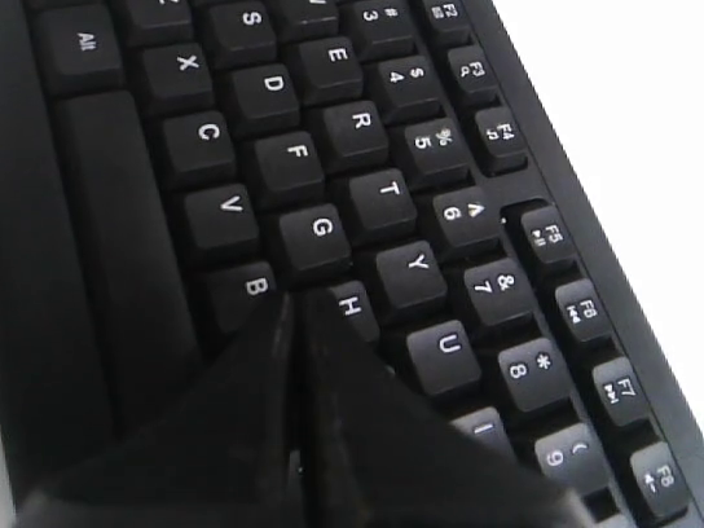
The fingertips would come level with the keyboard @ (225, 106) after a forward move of 48 millimeters.
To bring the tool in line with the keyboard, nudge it left.
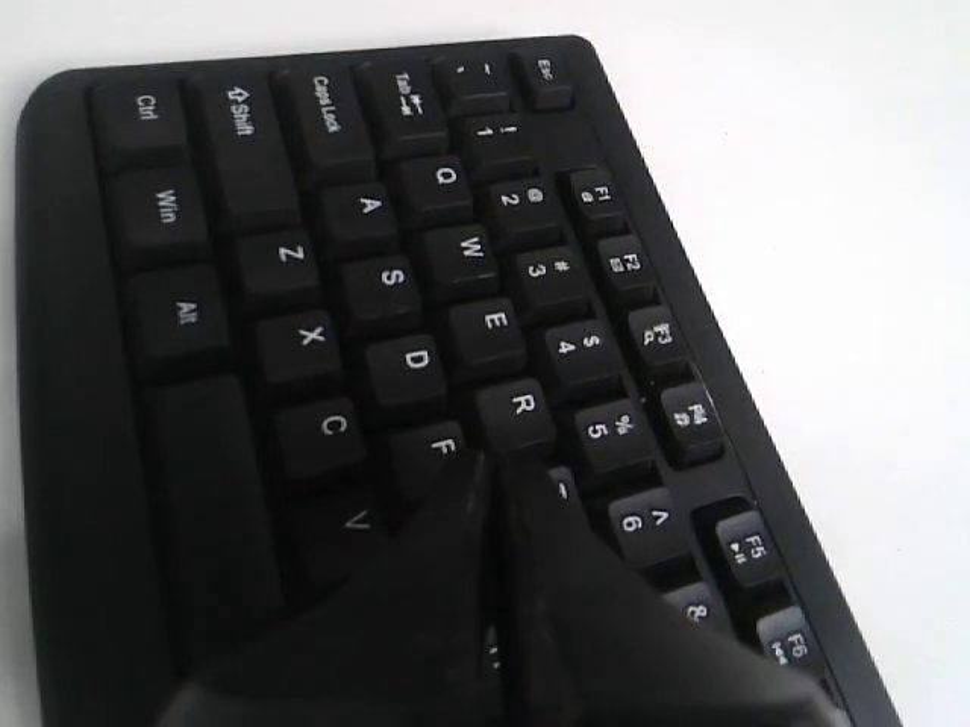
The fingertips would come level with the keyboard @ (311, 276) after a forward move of 45 millimeters.
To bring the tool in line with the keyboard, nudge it left.
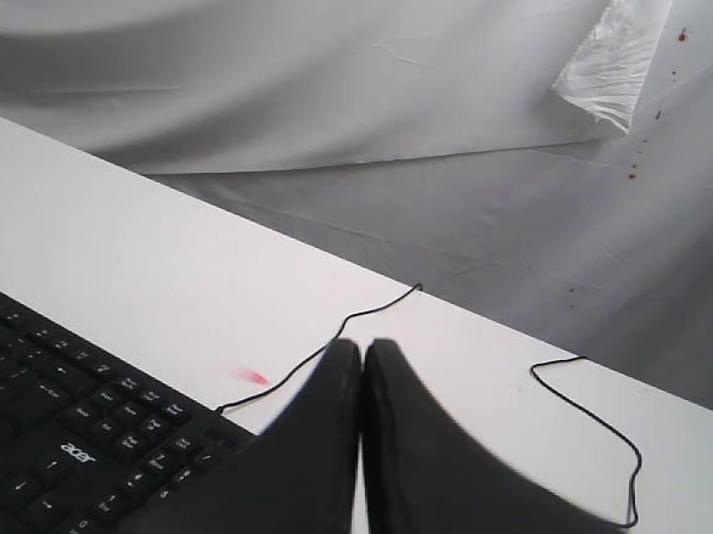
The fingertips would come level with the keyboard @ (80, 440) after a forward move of 189 millimeters.
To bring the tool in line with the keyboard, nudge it left.
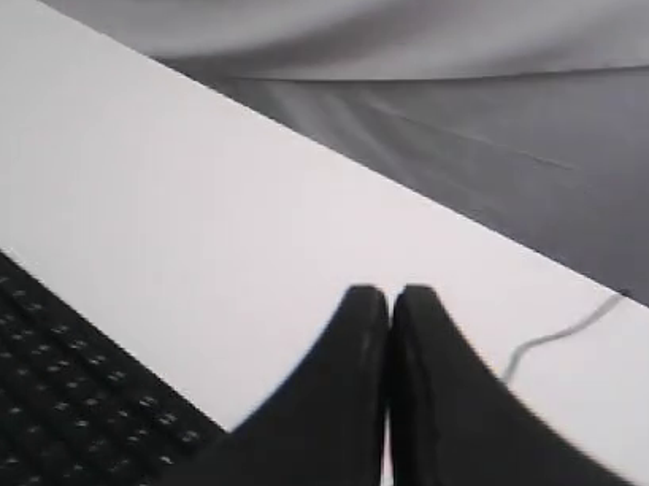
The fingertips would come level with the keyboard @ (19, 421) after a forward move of 263 millimeters.
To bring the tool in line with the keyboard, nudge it left.
